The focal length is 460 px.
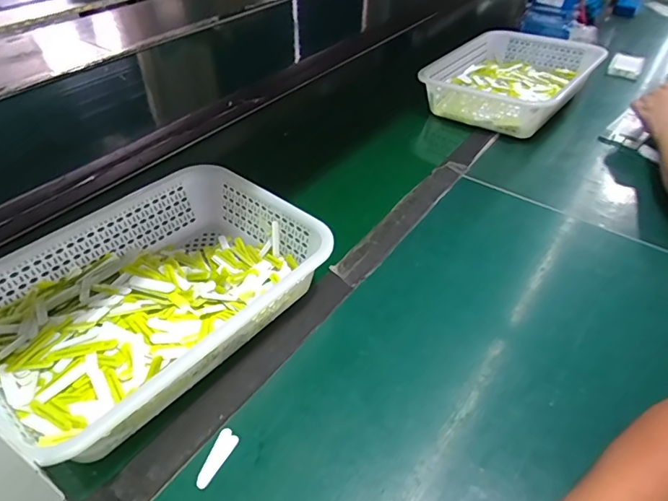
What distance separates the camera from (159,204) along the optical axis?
610 mm

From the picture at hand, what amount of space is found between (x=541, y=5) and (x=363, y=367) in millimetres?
1343

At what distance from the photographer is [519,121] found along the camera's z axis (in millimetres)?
829

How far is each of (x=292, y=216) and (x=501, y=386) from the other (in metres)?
0.303

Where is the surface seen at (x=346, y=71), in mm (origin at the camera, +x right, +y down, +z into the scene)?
(48, -706, 1808)

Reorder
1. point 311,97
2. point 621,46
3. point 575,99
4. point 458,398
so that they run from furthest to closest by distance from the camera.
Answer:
point 311,97 → point 621,46 → point 575,99 → point 458,398

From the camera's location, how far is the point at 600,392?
47.6 cm

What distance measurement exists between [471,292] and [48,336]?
47.1 cm

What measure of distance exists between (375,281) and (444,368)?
0.463ft

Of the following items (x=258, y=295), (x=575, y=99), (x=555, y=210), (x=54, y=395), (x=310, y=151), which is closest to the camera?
(x=54, y=395)

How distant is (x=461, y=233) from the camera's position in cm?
64.8

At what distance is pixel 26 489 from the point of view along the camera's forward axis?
0.278 meters

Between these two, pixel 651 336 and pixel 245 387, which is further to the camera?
pixel 651 336

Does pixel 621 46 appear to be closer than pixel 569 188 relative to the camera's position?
No

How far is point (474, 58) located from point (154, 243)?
2.679 feet

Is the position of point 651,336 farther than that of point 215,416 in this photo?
Yes

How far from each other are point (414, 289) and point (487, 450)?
201 mm

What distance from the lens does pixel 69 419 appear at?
0.383 meters

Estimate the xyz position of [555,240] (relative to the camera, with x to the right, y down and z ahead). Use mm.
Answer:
(314, -15, 649)

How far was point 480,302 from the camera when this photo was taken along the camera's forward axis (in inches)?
21.93

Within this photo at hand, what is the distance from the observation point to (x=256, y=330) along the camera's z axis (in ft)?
1.648

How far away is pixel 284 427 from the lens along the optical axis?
436mm

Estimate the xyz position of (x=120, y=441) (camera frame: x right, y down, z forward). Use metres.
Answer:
(-0.192, 0.172, 0.413)
